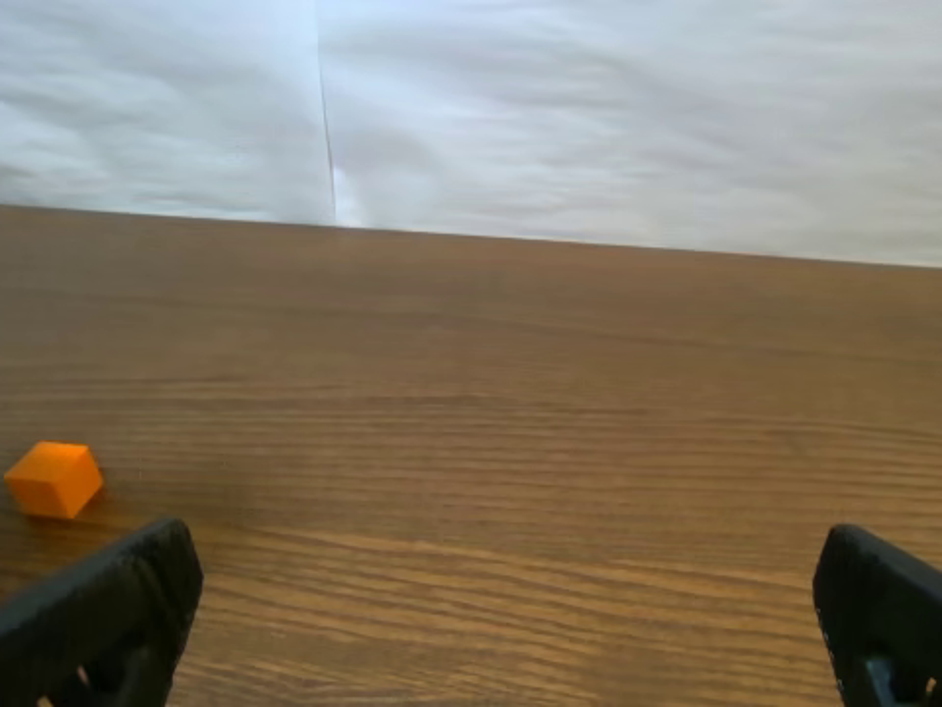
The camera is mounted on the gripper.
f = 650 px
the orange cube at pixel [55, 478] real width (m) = 0.04
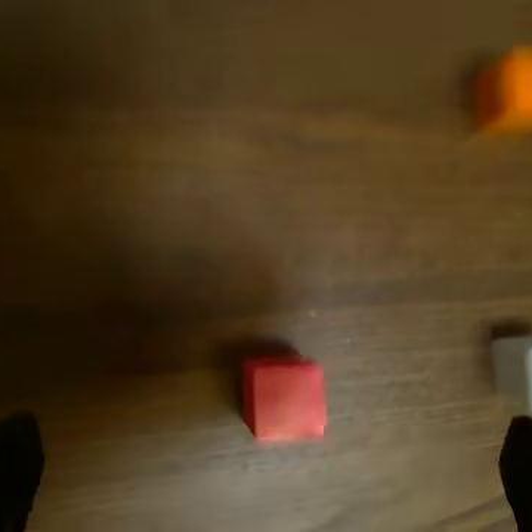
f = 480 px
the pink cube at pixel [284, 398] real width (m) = 0.03
